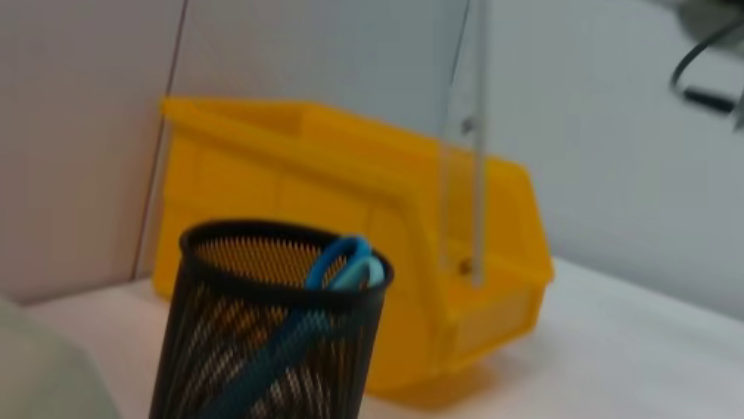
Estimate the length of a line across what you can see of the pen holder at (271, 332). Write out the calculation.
True size ≈ 7.7 cm
Edge pixels: (166, 324), (371, 361)
Size in pixels = √((371 - 166)² + (361 - 324)²) = 208 px
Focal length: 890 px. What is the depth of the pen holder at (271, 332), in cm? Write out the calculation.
Distance = focal length · true size / size in pixels = 890 · 7.7 / 208 = 32.9 cm
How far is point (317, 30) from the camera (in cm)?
69.0
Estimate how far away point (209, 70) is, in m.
0.59
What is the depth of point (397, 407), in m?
0.48
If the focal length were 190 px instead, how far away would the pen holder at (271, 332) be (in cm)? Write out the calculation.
Distance = focal length · true size / size in pixels = 190 · 7.7 / 208 = 7.0 cm
